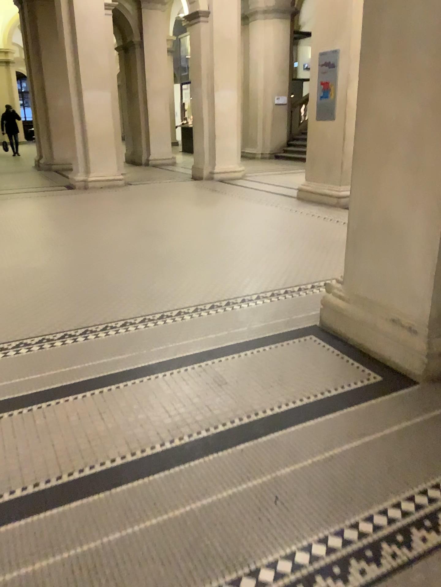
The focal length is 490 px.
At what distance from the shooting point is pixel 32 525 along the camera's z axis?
5.16ft

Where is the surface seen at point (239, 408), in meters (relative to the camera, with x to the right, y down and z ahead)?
(0.09, 0.55, 2.21)

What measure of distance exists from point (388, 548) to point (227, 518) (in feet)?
1.64

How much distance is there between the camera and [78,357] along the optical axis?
269 centimetres

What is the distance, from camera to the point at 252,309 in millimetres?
3348

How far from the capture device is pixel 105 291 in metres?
3.72

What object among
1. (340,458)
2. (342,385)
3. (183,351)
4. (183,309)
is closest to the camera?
(340,458)

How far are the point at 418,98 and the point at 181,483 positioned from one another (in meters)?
1.92

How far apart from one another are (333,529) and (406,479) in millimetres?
390

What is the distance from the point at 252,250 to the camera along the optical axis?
4.77 meters

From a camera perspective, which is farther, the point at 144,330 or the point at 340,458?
the point at 144,330

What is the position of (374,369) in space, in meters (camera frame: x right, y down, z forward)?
(0.81, 0.43, 2.56)

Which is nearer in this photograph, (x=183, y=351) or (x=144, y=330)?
(x=183, y=351)

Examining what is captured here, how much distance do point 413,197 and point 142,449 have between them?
1.68 meters

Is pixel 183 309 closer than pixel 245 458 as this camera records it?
No

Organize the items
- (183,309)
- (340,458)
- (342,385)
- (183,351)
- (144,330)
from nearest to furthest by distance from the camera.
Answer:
1. (340,458)
2. (342,385)
3. (183,351)
4. (144,330)
5. (183,309)

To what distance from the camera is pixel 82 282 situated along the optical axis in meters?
3.92

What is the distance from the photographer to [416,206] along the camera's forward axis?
233cm

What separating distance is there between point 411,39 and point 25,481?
2.43 metres

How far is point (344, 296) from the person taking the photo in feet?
9.50

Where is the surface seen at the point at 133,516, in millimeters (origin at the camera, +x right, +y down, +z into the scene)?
(-283, 752, 1603)

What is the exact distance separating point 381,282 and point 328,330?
0.52 meters

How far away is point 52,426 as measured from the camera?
2076mm
